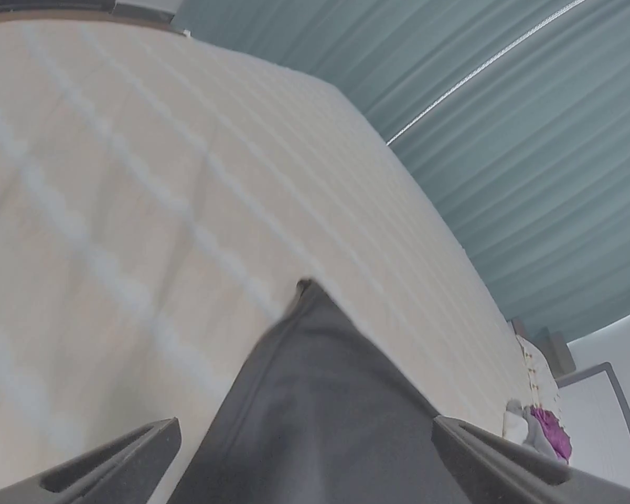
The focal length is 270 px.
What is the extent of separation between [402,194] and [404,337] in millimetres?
540

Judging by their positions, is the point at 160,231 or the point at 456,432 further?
the point at 160,231

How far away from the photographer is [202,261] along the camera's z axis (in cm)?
18.9

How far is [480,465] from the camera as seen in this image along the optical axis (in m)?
0.06

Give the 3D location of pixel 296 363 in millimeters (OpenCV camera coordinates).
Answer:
(-14, 82, 191)

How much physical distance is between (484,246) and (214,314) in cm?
161.5

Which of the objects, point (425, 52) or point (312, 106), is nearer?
point (312, 106)

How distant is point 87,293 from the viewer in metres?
0.12

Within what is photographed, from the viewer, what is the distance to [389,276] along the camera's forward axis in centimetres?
40.3

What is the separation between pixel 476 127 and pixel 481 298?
0.88 meters

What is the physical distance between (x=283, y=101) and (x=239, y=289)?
0.47m

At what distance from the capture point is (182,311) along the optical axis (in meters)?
0.16

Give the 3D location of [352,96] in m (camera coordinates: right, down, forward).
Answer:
(0.203, -0.842, 1.386)

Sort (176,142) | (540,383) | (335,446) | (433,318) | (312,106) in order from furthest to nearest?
(540,383) > (312,106) > (433,318) > (176,142) > (335,446)

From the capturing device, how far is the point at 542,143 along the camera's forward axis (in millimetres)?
1103

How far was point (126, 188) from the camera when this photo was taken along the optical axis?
0.574ft

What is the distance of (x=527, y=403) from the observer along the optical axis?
0.78 metres

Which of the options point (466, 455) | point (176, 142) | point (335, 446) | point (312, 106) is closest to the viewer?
point (466, 455)

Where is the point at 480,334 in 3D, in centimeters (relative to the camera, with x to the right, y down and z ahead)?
(45.8, 21.3, 65.9)

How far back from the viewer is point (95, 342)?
11.2 cm

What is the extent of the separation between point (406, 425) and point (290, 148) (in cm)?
39.7

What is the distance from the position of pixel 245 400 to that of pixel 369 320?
0.608 ft

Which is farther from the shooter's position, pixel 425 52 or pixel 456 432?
pixel 425 52
